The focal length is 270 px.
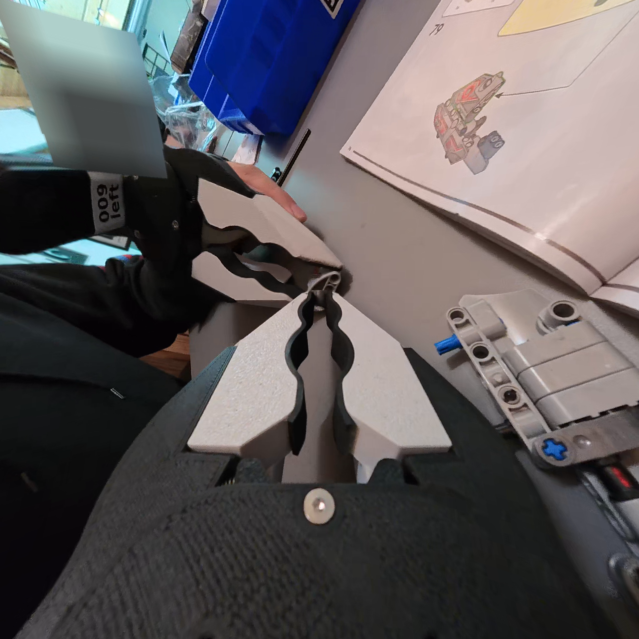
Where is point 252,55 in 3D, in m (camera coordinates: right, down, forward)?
(-0.064, -0.252, 0.256)

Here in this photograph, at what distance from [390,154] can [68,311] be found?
38.3 cm

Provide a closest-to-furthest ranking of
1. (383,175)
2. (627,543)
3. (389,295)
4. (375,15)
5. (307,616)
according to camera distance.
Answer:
(307,616) → (627,543) → (389,295) → (383,175) → (375,15)

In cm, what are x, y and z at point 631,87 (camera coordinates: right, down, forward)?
(9.3, -6.9, 8.0)

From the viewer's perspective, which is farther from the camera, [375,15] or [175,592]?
[375,15]

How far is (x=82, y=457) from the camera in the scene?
0.208m

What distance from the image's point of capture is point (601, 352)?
2.80 inches

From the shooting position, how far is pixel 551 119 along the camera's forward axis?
96 millimetres

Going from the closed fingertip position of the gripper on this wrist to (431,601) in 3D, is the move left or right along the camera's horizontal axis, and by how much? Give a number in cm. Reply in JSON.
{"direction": "right", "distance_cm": 1.6}

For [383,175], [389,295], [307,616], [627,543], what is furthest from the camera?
[383,175]

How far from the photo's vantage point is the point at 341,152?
0.209 m

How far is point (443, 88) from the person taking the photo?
15.2 centimetres

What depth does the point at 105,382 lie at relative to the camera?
26.7cm

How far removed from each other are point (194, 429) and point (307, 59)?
0.368 metres

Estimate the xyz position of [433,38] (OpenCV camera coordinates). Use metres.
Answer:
(0.073, -0.179, 0.171)

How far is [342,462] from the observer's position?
13.5cm

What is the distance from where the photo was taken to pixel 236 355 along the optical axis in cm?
9.0

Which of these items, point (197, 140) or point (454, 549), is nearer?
point (454, 549)

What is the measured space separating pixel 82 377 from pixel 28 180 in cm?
19.4

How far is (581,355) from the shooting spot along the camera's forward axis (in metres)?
0.073

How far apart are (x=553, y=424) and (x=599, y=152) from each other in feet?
0.268

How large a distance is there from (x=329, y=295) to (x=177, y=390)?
0.282 m

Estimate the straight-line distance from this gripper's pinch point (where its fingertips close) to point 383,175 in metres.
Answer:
0.087

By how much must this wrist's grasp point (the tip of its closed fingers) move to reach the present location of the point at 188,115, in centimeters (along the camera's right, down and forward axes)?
(-36.8, -55.8, 60.2)

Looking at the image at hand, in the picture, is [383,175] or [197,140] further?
[197,140]

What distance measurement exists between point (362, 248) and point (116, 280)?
345 mm

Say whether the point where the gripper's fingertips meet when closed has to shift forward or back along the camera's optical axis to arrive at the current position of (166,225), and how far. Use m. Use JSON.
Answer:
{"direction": "forward", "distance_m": 0.032}
